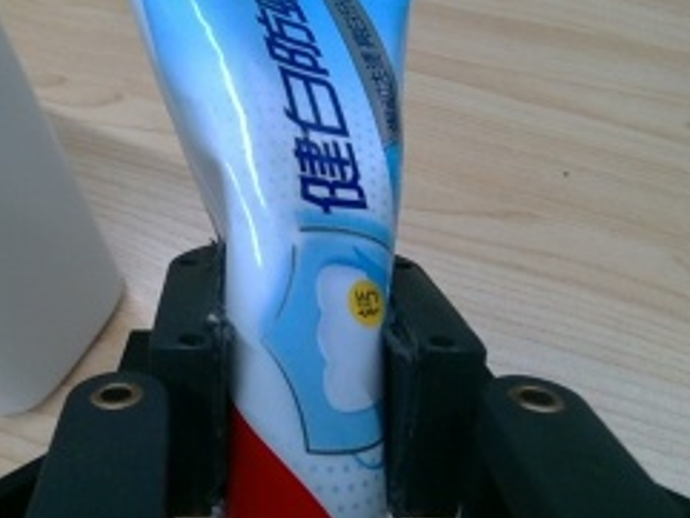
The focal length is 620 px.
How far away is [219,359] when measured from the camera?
0.256 ft

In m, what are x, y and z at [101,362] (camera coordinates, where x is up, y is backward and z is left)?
(-0.035, -0.201, 0.083)

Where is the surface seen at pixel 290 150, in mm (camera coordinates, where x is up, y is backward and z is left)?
(15, -86, 8)

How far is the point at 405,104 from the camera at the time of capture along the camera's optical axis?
10.41 inches

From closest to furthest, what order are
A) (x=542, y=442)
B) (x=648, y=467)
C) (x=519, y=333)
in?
(x=542, y=442) < (x=648, y=467) < (x=519, y=333)

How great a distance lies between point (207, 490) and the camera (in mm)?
79

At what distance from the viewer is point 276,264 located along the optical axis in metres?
0.083

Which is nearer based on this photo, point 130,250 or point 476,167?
point 130,250

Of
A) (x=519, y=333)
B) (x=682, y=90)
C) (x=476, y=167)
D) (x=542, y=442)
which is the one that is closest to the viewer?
(x=542, y=442)

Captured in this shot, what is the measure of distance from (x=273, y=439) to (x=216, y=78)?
50 mm

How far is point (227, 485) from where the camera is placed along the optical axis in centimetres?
8.2

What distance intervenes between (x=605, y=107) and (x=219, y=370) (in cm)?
23.0

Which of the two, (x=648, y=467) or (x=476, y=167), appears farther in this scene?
(x=476, y=167)

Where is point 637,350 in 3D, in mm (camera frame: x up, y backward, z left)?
(-29, -209, -89)

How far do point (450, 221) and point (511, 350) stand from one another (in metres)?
0.052

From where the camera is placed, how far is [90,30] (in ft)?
0.956

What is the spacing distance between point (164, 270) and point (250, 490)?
0.503ft

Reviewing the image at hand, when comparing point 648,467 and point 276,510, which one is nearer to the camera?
point 276,510

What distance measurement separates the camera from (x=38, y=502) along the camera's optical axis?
51 millimetres

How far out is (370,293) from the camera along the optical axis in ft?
0.285

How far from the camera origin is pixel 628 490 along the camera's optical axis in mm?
63

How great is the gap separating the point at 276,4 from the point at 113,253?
0.157m

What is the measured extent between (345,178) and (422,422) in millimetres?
34
